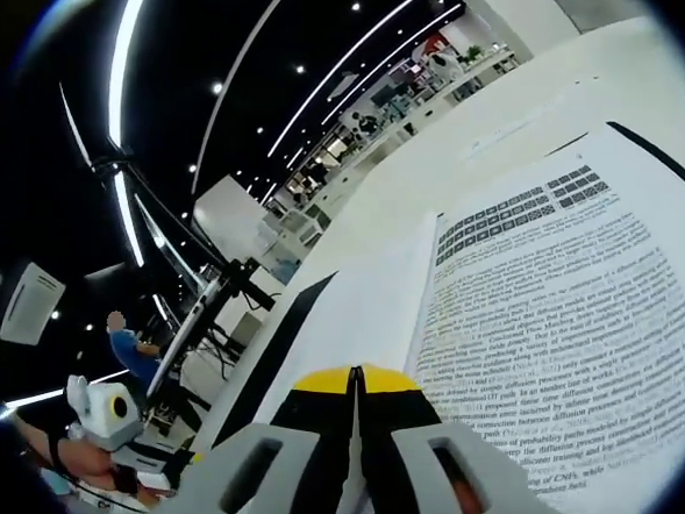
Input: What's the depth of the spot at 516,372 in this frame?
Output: 68 mm
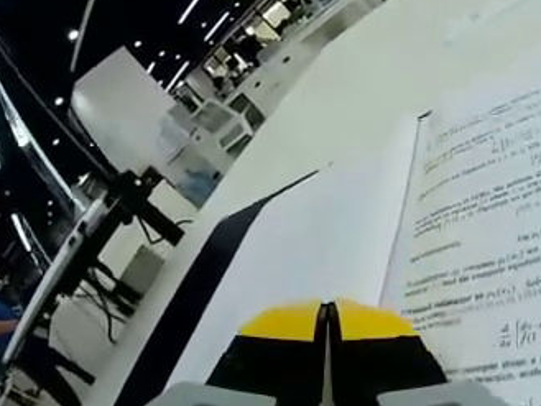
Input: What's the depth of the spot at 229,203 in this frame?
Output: 484 mm
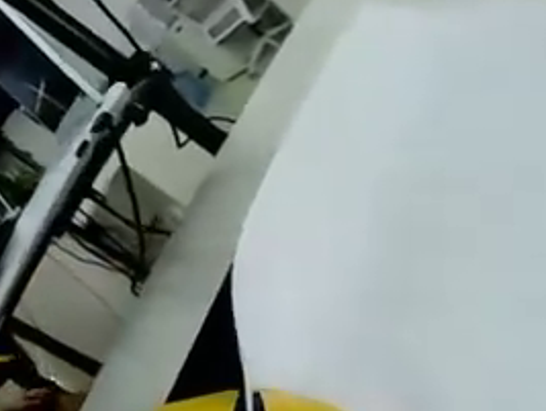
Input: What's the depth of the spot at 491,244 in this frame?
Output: 150 mm
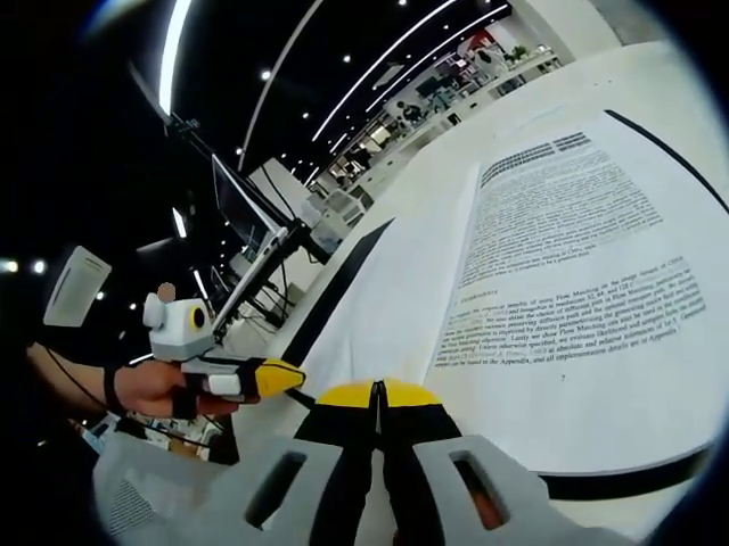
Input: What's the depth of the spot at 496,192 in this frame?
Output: 187 mm
